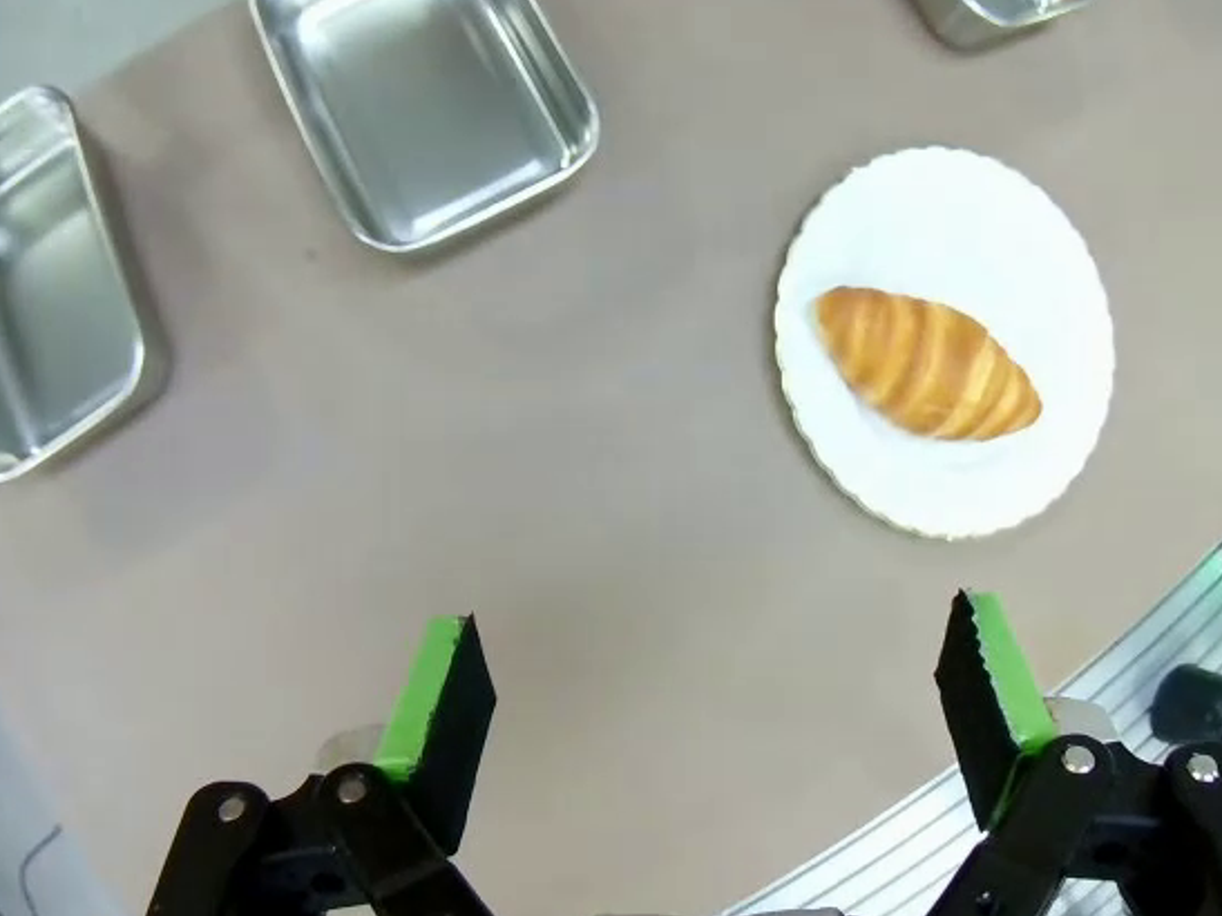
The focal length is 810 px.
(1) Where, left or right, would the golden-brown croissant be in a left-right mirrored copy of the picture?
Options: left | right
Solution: left
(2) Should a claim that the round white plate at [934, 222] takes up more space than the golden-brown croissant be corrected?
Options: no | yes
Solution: no
